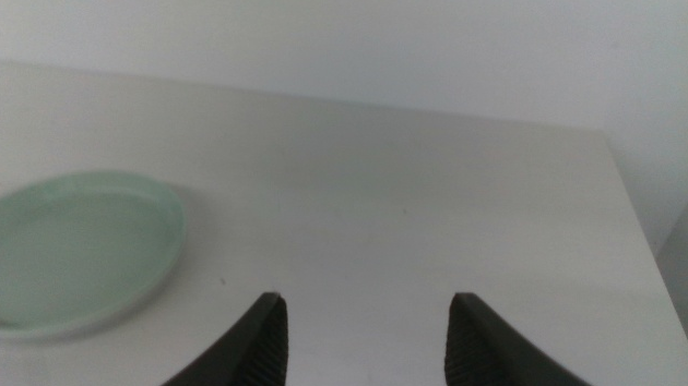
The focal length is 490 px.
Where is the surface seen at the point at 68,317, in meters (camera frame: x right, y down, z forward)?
(-0.198, 0.090, 0.358)

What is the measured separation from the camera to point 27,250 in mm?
405

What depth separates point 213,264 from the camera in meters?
0.420

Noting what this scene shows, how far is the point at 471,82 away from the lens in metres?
0.623

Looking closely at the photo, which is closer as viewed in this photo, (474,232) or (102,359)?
(102,359)

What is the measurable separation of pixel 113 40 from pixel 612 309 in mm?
648

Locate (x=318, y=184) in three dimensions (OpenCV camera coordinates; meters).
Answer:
(-0.027, -0.009, 0.512)

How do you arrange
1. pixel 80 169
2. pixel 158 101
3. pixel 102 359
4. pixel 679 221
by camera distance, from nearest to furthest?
1. pixel 102 359
2. pixel 80 169
3. pixel 158 101
4. pixel 679 221

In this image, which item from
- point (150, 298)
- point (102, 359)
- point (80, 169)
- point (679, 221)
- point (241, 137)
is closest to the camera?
point (102, 359)

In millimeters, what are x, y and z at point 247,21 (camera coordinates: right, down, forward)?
(-117, -209, 603)

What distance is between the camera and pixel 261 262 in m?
0.425

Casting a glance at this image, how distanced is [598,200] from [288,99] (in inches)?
15.29

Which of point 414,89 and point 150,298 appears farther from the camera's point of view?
point 414,89

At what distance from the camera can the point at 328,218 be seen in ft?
1.552

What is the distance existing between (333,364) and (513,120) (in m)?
0.429

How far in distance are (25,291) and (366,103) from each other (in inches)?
17.16

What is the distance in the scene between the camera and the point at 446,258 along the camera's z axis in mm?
441

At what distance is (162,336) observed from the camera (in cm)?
36.2

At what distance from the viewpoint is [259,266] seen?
1.378ft

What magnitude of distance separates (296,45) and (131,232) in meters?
0.313

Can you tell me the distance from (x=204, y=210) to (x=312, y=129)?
0.186m

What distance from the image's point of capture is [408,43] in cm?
60.0

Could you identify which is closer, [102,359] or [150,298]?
[102,359]
